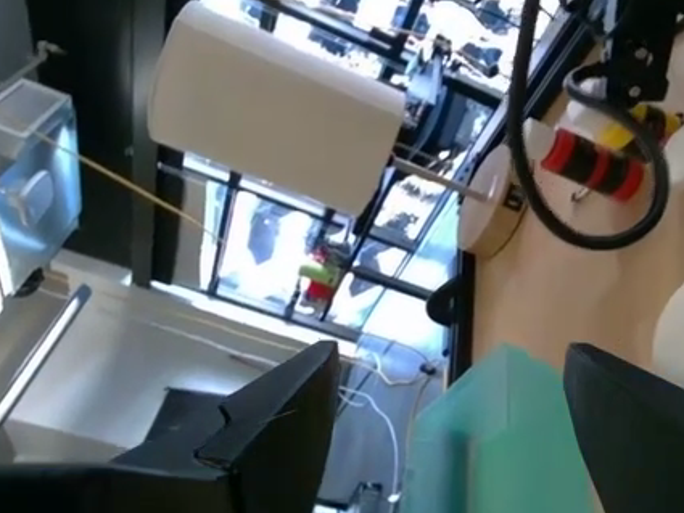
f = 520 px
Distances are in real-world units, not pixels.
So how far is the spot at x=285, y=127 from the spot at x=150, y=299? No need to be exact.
I'd say 190 inches.

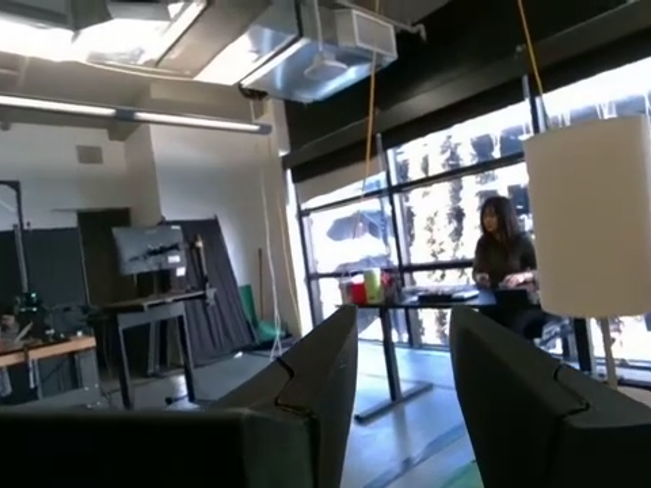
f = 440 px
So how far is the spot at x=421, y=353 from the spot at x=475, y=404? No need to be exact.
I'd say 171 inches.

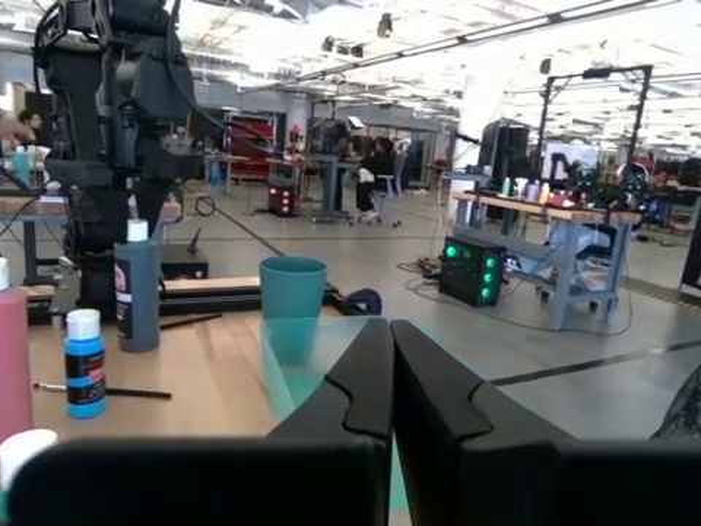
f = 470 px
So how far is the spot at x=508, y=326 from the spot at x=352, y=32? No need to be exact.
I'd say 159 inches.

